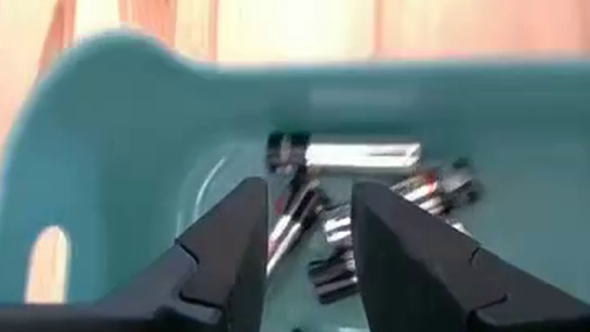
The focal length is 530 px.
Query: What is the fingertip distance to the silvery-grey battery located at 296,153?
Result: 6.0cm
